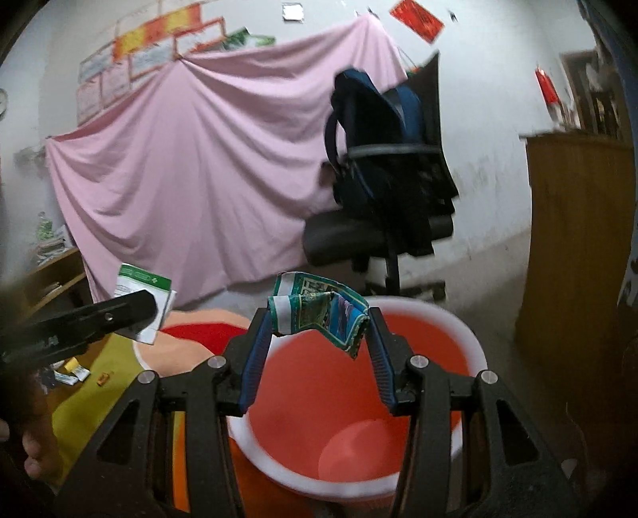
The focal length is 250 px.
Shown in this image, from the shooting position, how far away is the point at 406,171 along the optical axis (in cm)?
47.8

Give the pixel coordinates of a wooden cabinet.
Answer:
(577, 259)

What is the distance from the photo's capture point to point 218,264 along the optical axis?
41.63 inches

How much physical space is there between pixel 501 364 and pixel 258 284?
1.089 m

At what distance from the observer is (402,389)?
6.6 centimetres

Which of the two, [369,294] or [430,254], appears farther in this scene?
[369,294]

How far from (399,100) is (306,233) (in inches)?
19.34

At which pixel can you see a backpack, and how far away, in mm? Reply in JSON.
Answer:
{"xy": [379, 132], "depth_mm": 535}

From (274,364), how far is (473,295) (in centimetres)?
109.3

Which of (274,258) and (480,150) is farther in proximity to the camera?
(480,150)

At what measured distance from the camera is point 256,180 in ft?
3.218

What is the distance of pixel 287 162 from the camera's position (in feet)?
3.225

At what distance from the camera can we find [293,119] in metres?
0.934

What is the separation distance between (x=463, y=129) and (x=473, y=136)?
105mm

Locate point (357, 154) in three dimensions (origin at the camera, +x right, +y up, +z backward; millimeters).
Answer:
(81, 188, -431)

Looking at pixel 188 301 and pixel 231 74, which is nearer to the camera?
pixel 231 74

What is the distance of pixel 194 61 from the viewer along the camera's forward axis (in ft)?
2.506

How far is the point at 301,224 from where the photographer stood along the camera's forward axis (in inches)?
41.83

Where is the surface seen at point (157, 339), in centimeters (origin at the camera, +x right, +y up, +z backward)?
(-21.6, -11.8, -27.1)
